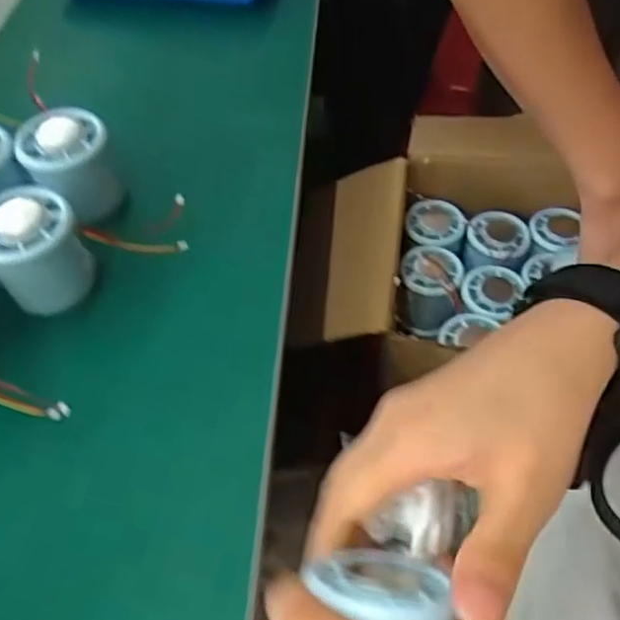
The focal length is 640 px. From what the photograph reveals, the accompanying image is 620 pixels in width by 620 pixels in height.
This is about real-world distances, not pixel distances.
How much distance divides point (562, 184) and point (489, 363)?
39.6cm

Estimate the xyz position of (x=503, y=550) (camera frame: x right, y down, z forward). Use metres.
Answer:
(0.065, 0.080, 0.216)

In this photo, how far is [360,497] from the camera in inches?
9.87

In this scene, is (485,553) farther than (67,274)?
No

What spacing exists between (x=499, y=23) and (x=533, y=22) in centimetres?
2.2

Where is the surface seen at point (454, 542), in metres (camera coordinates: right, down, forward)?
(0.060, 0.096, 0.268)

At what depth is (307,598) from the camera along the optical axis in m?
0.222

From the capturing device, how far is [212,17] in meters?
0.628

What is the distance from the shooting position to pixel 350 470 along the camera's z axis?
0.256 metres

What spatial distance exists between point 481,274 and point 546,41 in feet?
0.692

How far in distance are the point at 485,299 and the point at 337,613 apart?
14.87 inches

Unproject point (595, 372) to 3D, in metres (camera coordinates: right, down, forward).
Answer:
(0.111, 0.024, 0.250)

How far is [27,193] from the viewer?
0.379 m

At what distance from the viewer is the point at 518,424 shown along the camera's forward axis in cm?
23.6

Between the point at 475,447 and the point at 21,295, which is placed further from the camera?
the point at 21,295

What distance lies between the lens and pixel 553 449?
231 mm

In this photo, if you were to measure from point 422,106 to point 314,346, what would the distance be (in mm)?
753

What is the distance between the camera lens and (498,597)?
204 millimetres

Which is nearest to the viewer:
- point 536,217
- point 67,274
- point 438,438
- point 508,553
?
point 508,553

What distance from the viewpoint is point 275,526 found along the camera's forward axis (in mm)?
454

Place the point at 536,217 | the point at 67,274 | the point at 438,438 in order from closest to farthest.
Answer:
1. the point at 438,438
2. the point at 67,274
3. the point at 536,217

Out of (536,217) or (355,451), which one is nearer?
(355,451)
